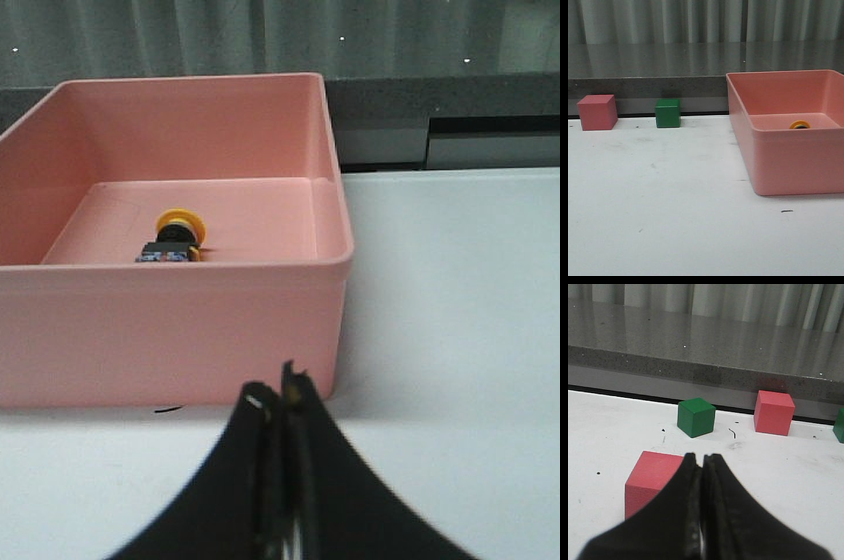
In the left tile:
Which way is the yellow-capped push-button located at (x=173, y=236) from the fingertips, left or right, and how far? Left by 7.6 centimeters
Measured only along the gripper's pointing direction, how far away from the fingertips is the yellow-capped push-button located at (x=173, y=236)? Roughly 30.8 centimeters
